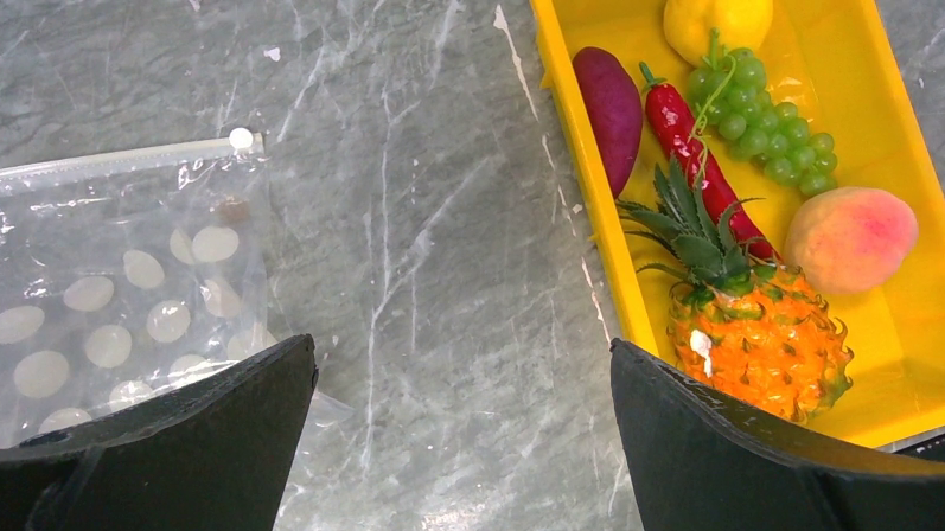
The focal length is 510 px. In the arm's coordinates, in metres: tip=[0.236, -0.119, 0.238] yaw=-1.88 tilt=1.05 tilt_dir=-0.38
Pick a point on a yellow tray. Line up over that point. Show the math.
Yellow tray: at (917, 319)
Where the gripper would land: (435, 359)
Error right in the image: about 0.365 m
Error up in the image: about 0.034 m
Image right, in the arm's axes = (cos(yaw), sin(yaw)) = (cos(-1.88), sin(-1.88)) = (-0.304, -0.953)
Image up, in the arm's axes = (-sin(yaw), cos(yaw)) = (0.953, -0.304)
Move = error right * image right + error up * image up = 0.365 * (-0.304, -0.953) + 0.034 * (0.953, -0.304) = (-0.079, -0.358) m
Target = tip + move = (0.236, -0.119) + (-0.079, -0.358) = (0.157, -0.477) m
Length of the move = sqrt((-0.079)^2 + (-0.358)^2) = 0.367 m
Already lined up (within 0.02 m)? 0.367 >= 0.02, so no
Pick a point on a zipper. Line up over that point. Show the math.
Zipper: at (55, 172)
Where the gripper would land: (435, 359)
Error right in the image: about -0.274 m
Error up in the image: about 0.127 m
Image right, in the arm's axes = (cos(yaw), sin(yaw)) = (cos(-1.88), sin(-1.88)) = (-0.304, -0.953)
Image up, in the arm's axes = (-sin(yaw), cos(yaw)) = (0.953, -0.304)
Move = error right * image right + error up * image up = -0.274 * (-0.304, -0.953) + 0.127 * (0.953, -0.304) = (0.204, 0.223) m
Target = tip + move = (0.236, -0.119) + (0.204, 0.223) = (0.440, 0.104) m
Length of the move = sqrt(0.204^2 + 0.223^2) = 0.302 m
Already lined up (within 0.02 m)? 0.302 >= 0.02, so no
